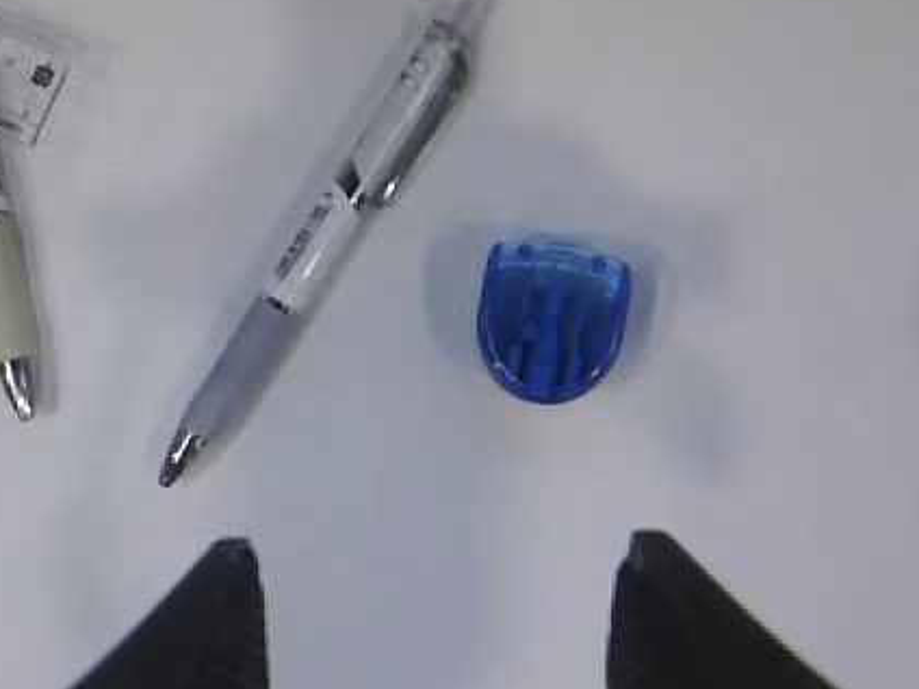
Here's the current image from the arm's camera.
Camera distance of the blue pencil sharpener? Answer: about 25.9 centimetres
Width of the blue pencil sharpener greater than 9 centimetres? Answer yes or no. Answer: no
